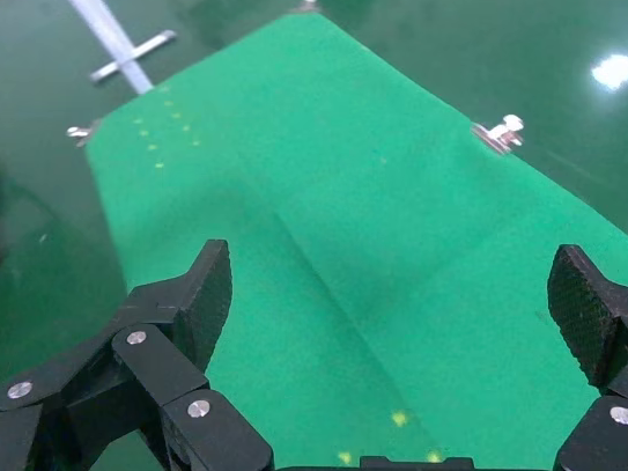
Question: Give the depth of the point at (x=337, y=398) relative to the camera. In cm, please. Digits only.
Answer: 56.0

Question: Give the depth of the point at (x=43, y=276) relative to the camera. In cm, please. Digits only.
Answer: 222.6

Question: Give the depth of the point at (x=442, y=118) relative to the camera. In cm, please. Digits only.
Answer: 81.0

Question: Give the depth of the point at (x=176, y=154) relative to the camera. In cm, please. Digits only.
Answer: 103.0

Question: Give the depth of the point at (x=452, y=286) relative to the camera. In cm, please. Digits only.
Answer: 56.4

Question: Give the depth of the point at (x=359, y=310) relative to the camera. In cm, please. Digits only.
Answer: 63.2

